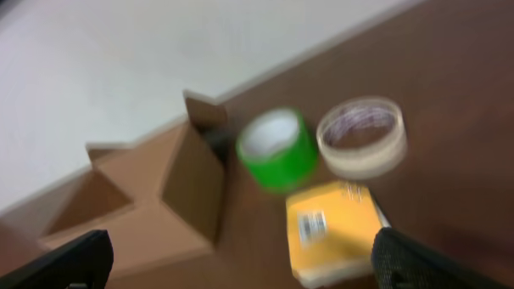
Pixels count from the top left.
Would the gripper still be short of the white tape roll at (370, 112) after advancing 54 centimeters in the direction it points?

nope

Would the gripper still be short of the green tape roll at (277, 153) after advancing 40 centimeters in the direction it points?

nope

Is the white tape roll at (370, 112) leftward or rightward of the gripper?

right

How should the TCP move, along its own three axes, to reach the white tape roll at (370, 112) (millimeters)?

151 to the right; 24 down; 240 forward

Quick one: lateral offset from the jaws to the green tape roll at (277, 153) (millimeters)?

39 to the right

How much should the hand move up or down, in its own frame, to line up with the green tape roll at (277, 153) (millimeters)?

56 down

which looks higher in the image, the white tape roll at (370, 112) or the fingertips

the white tape roll at (370, 112)

